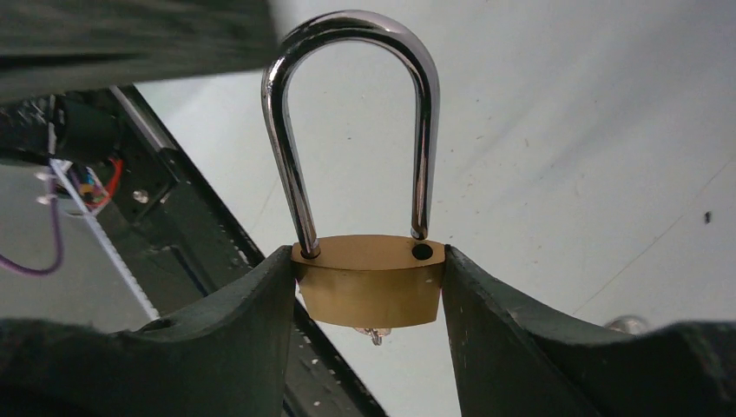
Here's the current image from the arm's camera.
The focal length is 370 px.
Q: How much farther away does the surface at (68, 219) sit than the surface at (561, 229)? (in m)
A: Around 0.127 metres.
Q: Who is nearer to the camera, the surface at (263, 145) or the surface at (307, 263)?
A: The surface at (307, 263).
Q: Can you see whether the surface at (381, 61) or the surface at (494, 376) is farther from the camera?
A: The surface at (381, 61).
Q: Checking: how far is the surface at (530, 92) from my camera right now? (in m)
A: Around 0.301 metres.
Q: Quick check: how far is the surface at (263, 145) from the surface at (68, 219)? (in m)
A: Around 0.257 metres.
